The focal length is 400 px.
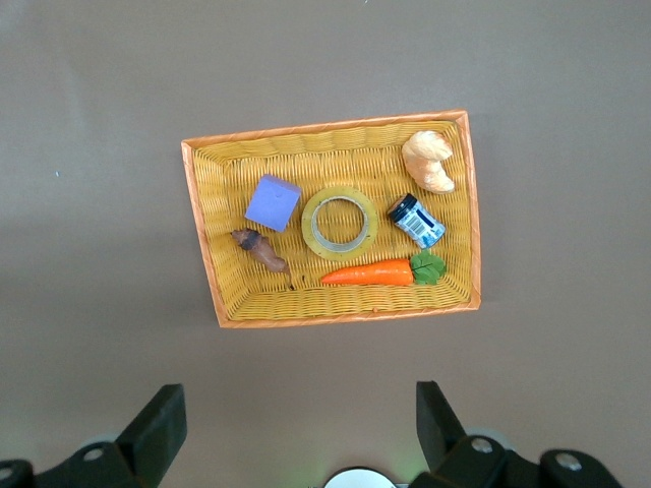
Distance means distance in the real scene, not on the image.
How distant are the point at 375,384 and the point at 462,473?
609 millimetres

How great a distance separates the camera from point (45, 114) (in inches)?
24.19

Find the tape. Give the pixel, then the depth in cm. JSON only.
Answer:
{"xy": [339, 221], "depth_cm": 61.8}

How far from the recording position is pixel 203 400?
69.3 centimetres

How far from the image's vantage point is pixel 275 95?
59.0 cm

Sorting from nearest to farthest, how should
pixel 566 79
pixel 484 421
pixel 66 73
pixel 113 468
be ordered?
pixel 113 468 → pixel 566 79 → pixel 66 73 → pixel 484 421

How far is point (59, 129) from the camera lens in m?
0.618

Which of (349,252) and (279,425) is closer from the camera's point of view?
(349,252)

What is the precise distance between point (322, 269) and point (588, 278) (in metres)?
0.420

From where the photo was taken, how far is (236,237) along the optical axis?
56.0 cm

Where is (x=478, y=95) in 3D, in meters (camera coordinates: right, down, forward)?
(0.221, -0.221, 0.574)

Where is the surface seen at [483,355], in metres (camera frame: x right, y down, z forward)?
(0.258, 0.182, 0.650)

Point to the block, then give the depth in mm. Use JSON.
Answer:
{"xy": [273, 201], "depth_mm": 553}

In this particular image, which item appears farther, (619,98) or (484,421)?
(484,421)

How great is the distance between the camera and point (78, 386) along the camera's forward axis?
700mm

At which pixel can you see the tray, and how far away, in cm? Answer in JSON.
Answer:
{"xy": [213, 245], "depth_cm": 57.6}

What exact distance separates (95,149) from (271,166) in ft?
0.939

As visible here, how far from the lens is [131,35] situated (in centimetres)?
58.4

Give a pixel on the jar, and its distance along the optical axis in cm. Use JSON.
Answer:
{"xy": [416, 221], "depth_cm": 56.9}

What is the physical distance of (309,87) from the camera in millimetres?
585

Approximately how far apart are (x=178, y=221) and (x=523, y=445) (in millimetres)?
700
